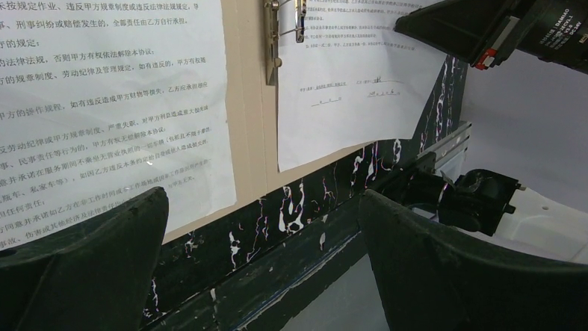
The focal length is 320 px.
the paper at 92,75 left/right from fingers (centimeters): left: 10
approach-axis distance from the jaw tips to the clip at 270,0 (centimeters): 18
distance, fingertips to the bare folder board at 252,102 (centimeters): 14
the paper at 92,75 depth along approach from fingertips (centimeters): 8
